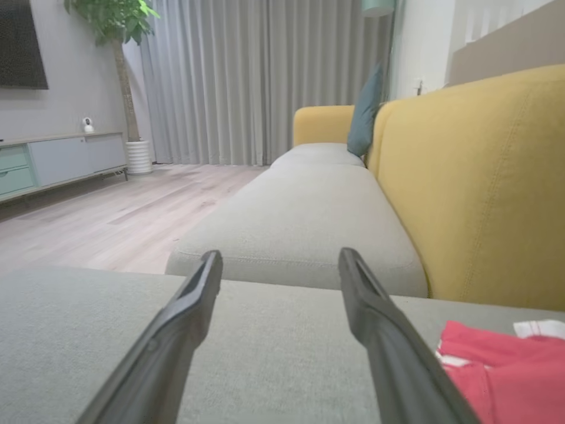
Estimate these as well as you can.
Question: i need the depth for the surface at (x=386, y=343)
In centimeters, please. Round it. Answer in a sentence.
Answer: The depth of the surface at (x=386, y=343) is 7 cm.

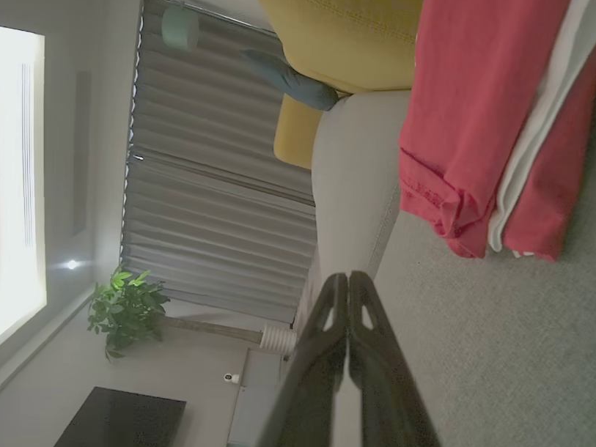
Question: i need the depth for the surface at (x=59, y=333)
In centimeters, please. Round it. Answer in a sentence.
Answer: The depth of the surface at (x=59, y=333) is 350 cm.

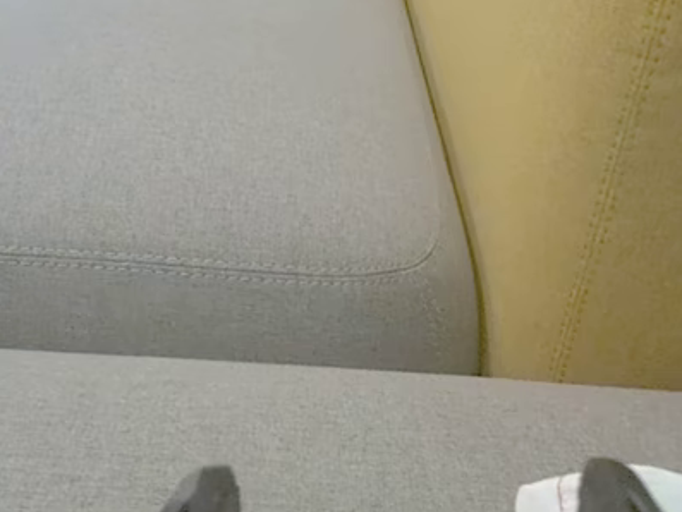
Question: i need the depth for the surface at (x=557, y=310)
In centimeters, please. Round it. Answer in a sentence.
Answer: The depth of the surface at (x=557, y=310) is 48 cm.

